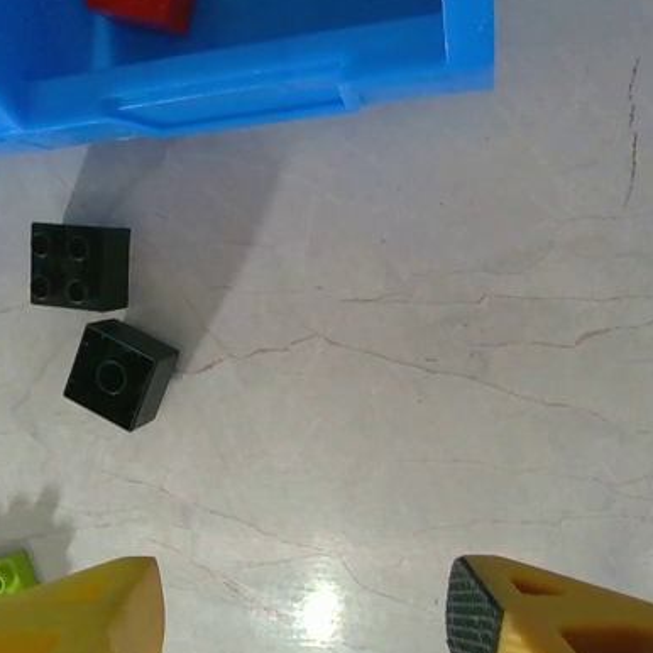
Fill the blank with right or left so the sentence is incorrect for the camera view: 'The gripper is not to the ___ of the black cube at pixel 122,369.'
right
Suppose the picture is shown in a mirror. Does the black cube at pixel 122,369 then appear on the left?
no
